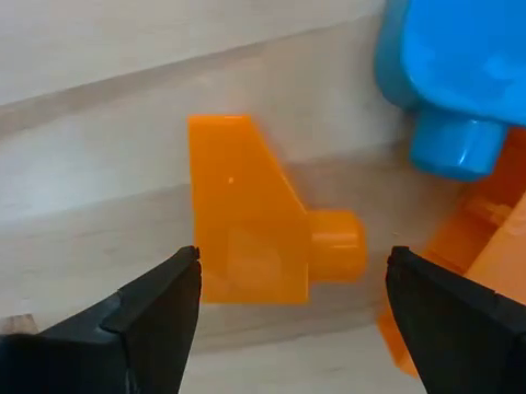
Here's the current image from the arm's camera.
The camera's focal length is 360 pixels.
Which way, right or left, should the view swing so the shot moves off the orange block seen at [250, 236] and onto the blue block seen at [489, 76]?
Right

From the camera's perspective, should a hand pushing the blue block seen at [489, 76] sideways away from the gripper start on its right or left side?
Left

